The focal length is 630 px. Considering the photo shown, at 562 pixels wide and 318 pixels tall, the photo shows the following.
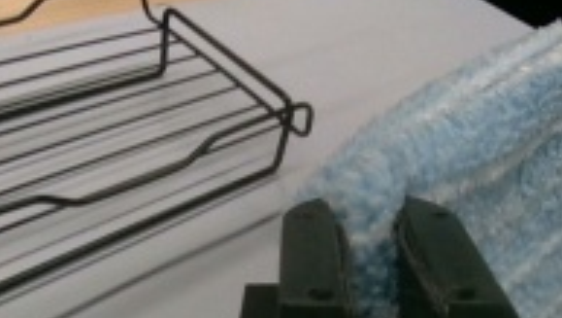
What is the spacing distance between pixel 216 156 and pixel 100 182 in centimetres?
6.4

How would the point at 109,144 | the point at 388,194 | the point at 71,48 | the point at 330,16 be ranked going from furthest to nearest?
the point at 330,16
the point at 71,48
the point at 109,144
the point at 388,194

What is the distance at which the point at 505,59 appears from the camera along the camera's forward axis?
0.151m

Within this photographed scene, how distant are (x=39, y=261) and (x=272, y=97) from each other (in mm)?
183

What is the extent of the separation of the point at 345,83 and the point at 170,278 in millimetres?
206

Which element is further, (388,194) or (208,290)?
(208,290)

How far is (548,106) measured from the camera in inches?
5.82

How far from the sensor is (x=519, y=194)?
0.451 ft

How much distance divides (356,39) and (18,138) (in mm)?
254

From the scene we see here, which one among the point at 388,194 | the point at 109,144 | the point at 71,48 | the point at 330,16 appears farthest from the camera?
the point at 330,16

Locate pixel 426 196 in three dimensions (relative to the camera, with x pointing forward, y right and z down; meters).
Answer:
(0.116, 0.027, 0.007)

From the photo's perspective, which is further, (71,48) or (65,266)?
(71,48)

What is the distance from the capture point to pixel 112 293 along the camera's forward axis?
0.259 meters

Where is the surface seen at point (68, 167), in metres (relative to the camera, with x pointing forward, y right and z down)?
(0.316, -0.105, 0.005)

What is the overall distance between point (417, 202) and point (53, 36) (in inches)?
14.05

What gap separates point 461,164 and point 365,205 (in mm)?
29

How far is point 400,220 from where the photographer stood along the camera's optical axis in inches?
4.02

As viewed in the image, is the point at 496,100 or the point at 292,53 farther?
the point at 292,53

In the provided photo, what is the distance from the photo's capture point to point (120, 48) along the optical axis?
41.3cm

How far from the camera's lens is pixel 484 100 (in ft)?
0.447

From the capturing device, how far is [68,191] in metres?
0.303

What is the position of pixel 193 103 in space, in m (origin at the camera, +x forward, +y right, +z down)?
(0.376, -0.051, -0.032)

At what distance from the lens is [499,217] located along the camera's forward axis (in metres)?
0.130
